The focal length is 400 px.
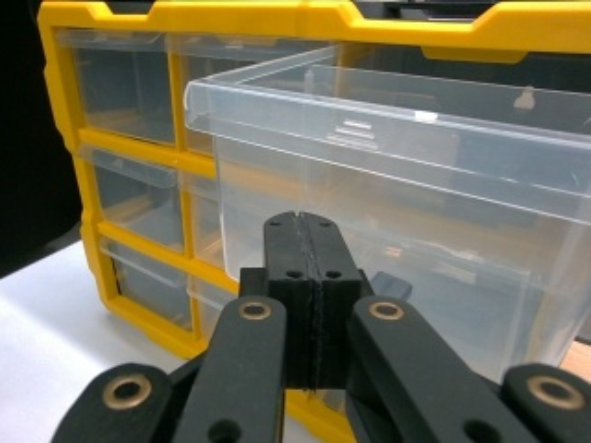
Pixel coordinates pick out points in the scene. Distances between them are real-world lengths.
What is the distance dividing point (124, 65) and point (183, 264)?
0.540 ft

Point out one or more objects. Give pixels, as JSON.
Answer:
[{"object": "drawer", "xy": [447, 185]}]

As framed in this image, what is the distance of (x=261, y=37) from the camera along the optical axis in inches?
8.62

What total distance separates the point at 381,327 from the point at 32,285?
1.761 feet

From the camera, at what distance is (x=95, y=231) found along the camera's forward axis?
1.262 ft

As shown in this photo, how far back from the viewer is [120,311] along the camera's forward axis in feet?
1.374

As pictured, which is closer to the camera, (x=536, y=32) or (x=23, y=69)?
(x=536, y=32)

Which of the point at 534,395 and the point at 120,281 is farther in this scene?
the point at 120,281

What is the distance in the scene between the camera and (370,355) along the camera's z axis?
69mm

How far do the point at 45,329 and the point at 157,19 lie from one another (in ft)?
1.152

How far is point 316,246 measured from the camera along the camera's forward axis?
99mm

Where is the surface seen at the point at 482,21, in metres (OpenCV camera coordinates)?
(0.074, -0.080, 0.165)

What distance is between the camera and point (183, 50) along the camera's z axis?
0.801ft

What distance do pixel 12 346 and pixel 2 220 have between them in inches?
43.25

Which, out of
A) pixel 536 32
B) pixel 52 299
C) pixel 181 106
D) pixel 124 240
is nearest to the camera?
pixel 536 32

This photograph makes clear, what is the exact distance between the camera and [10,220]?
1266mm

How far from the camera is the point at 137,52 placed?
0.923 ft

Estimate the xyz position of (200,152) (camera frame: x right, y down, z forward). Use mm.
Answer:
(-69, -50, 286)
